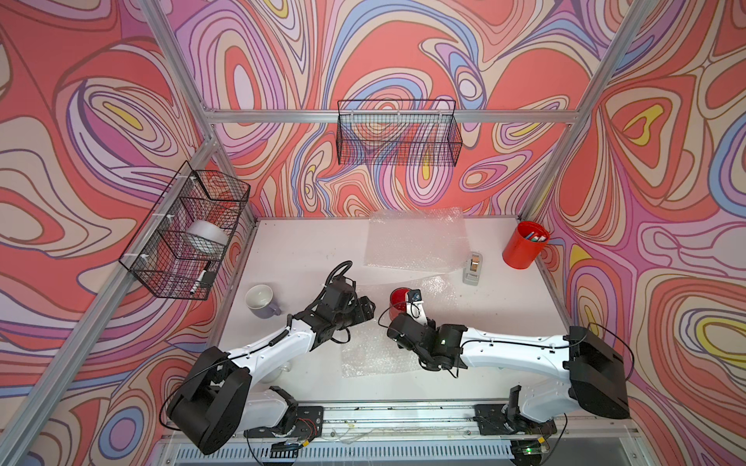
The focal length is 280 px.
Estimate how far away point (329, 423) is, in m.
0.756
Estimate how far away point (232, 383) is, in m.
0.420
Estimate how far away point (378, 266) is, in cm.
105.6
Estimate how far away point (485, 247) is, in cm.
110.5
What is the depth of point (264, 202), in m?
1.193
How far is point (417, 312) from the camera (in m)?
0.710
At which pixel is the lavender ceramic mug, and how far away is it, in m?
(259, 299), 0.979 m
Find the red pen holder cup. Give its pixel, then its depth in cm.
(523, 249), 98.8 cm
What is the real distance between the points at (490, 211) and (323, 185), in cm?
73.4
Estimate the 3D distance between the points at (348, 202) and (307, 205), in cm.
17.8
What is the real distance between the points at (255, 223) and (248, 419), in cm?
87.5
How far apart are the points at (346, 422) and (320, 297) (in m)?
0.353
